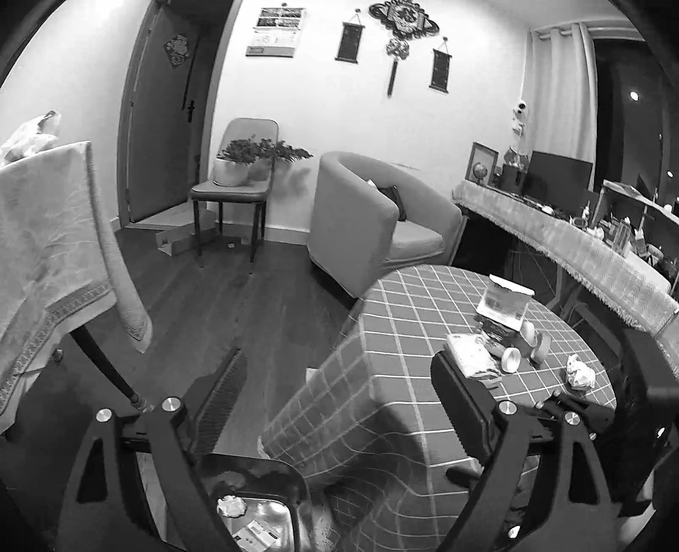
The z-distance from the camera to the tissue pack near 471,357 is 10 inches.
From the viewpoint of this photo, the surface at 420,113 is 55 inches away.
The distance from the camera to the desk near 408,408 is 8 inches.
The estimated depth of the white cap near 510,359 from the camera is 10 inches.
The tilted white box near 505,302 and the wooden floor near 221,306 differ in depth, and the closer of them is the tilted white box.
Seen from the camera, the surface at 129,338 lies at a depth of 16 inches.
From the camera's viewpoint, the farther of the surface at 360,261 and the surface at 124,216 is the surface at 124,216.
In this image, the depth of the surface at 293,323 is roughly 42 inches.
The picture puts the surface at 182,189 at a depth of 88 inches.
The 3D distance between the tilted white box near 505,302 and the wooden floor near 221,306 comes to 42 inches.
